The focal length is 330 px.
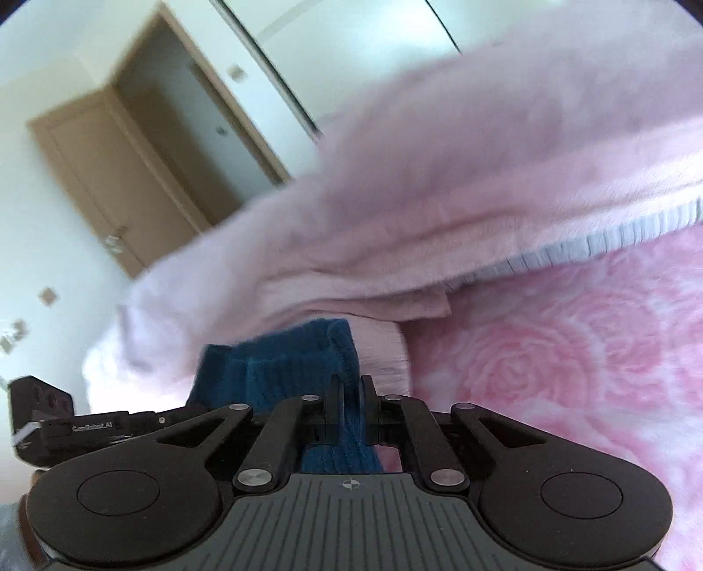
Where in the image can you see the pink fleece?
(462,176)

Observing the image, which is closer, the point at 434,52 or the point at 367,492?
the point at 367,492

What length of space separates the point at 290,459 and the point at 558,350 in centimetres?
25.1

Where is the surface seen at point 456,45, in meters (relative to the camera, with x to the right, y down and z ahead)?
(0.476, -1.208, 1.104)

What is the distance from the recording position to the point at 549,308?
0.267 m

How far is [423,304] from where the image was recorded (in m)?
0.303

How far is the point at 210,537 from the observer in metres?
0.039

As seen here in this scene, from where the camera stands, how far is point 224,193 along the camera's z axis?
190.0cm

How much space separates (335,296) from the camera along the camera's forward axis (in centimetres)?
30.5

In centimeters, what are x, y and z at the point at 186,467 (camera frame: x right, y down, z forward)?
(-3.4, 3.3, 5.5)

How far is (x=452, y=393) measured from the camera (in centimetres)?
26.9

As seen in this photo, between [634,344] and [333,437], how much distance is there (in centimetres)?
25.4

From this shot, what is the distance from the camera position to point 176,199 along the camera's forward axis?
1.629 m

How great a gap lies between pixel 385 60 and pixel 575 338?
5.189 ft

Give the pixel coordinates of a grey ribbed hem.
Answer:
(615,233)

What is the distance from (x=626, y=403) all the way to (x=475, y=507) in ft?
0.710

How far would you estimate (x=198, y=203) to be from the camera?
1769 mm

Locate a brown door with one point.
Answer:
(110, 171)

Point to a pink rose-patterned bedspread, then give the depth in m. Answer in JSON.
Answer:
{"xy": [571, 352], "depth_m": 0.227}

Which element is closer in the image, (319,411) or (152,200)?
(319,411)

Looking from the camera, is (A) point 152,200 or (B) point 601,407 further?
(A) point 152,200
